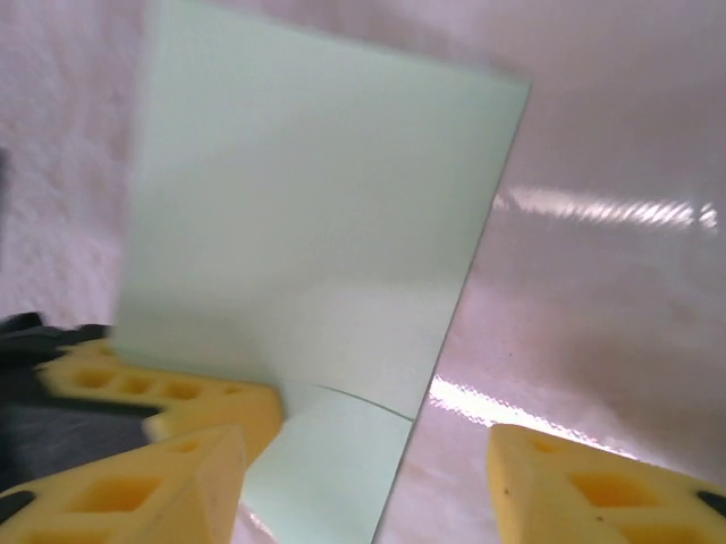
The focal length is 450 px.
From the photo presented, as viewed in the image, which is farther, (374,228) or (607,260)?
(374,228)

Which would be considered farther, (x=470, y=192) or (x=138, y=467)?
(x=470, y=192)

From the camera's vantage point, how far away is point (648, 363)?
94 millimetres

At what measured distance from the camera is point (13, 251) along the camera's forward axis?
430mm

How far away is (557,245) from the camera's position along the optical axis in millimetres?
102

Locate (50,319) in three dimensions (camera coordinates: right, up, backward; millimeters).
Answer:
(-271, -37, -382)

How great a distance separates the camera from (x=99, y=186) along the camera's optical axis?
0.877 feet

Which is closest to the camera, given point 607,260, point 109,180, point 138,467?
point 138,467

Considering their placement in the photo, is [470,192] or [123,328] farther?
[123,328]

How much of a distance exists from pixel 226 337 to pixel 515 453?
0.101 metres

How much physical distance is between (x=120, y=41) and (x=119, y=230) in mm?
100

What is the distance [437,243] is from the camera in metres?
0.122

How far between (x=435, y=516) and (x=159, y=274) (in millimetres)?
116

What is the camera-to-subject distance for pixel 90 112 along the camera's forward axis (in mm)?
259

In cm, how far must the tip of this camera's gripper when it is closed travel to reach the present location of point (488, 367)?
4.2

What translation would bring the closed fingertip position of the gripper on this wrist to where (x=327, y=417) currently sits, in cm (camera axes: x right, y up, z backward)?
(-1.3, -1.4, -6.3)

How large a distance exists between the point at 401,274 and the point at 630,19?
0.258ft

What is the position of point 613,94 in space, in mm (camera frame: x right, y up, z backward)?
(51, 37, -90)

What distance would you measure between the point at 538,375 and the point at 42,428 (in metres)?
0.124

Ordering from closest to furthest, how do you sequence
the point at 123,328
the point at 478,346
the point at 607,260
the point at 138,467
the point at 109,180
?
the point at 138,467 < the point at 607,260 < the point at 478,346 < the point at 123,328 < the point at 109,180

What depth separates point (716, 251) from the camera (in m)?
0.083

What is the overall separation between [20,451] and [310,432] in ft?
0.276

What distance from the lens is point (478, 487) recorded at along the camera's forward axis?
0.411ft

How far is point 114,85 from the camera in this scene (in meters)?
0.234

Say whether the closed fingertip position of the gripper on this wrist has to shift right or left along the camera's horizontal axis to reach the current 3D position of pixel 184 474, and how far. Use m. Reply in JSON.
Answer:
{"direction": "left", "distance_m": 0.028}

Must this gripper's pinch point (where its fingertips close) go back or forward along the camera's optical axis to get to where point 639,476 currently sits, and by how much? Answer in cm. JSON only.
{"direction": "back", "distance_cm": 2.6}

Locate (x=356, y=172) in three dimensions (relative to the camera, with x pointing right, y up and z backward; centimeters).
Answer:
(-0.2, 3.1, -13.4)
